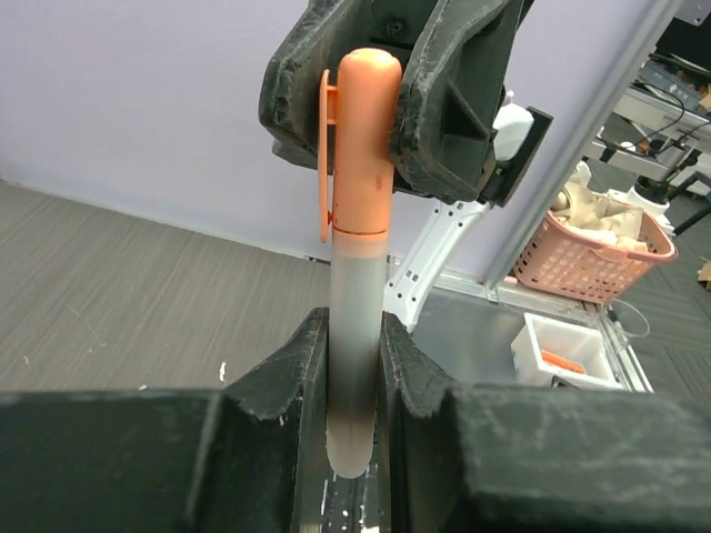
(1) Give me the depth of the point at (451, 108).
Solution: 14.3 centimetres
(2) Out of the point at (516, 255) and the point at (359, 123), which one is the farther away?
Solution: The point at (516, 255)
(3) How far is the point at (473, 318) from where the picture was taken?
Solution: 83.5 centimetres
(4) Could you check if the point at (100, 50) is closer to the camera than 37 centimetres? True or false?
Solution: False
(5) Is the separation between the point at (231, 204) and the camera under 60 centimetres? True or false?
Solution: False
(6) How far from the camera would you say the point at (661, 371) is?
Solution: 215.9 centimetres
